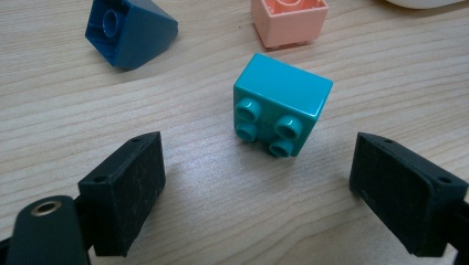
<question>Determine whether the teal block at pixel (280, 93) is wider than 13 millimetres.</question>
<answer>yes</answer>
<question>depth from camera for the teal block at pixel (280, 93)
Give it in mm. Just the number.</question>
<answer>86</answer>
